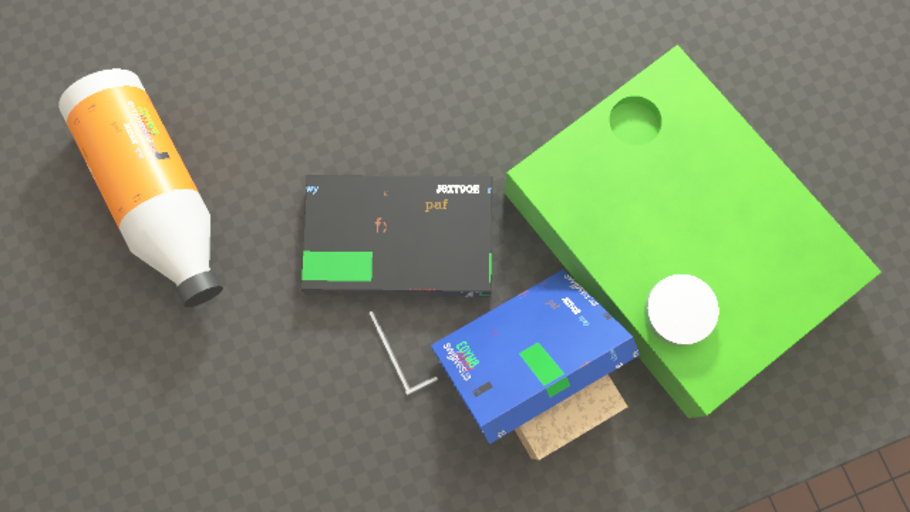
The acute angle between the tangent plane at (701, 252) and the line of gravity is 90 deg.
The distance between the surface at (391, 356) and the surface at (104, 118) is 26.8cm.
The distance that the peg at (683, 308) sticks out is 1.3cm.
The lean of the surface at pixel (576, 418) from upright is 90 deg.
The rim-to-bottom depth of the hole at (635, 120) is 1.2cm.
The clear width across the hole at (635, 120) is 3.8cm.
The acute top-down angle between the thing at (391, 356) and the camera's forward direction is 23 deg.
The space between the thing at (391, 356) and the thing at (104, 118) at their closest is 10.7cm.
